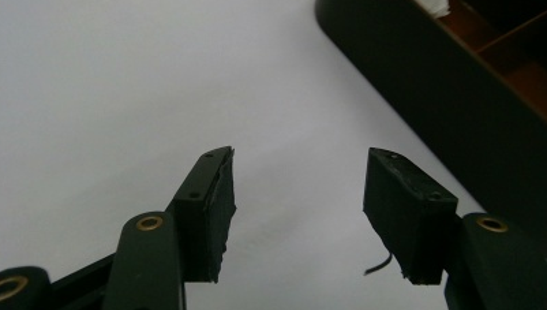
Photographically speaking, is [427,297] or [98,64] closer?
[427,297]

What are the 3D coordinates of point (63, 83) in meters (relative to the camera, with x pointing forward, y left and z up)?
(0.181, 0.130, 0.044)

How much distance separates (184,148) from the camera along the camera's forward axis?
0.566 feet

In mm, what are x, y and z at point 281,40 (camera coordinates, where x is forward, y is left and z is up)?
(213, -6, 83)

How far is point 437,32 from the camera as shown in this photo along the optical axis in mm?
151

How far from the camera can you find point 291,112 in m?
0.19

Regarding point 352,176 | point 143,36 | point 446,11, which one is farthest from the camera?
point 446,11

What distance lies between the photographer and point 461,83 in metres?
0.15

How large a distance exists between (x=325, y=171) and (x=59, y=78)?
0.17 meters

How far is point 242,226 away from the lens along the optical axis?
6.21 inches

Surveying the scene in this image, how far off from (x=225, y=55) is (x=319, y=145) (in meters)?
0.09

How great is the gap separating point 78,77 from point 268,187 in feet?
0.45

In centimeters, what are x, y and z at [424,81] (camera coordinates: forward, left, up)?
(17.0, -8.8, 4.3)

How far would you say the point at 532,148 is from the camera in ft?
0.45

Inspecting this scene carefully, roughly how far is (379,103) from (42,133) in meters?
0.21

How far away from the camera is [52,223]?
149 mm

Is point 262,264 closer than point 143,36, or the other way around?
point 262,264

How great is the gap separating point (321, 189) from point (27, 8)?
23.2cm

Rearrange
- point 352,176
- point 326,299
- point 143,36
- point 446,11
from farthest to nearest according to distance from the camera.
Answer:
point 446,11 → point 143,36 → point 352,176 → point 326,299

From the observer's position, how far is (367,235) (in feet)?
0.53

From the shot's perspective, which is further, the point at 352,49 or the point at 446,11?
the point at 446,11

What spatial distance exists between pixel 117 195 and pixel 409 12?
18.4cm

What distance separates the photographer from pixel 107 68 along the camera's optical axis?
0.621 ft
